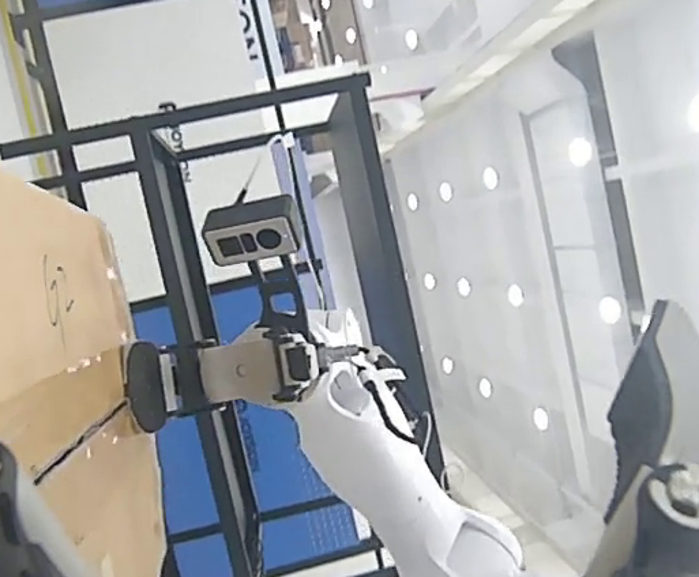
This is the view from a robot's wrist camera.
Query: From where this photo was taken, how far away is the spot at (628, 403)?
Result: It's about 0.11 m away.
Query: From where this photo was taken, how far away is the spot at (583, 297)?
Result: It's about 5.32 m away.
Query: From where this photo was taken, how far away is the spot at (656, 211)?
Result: It's about 4.55 m away.
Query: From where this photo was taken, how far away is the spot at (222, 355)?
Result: It's about 0.44 m away.
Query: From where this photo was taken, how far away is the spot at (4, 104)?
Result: It's about 2.64 m away.
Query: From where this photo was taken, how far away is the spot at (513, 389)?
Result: It's about 6.16 m away.
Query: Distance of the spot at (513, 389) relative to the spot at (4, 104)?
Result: About 4.92 m, straight-line.
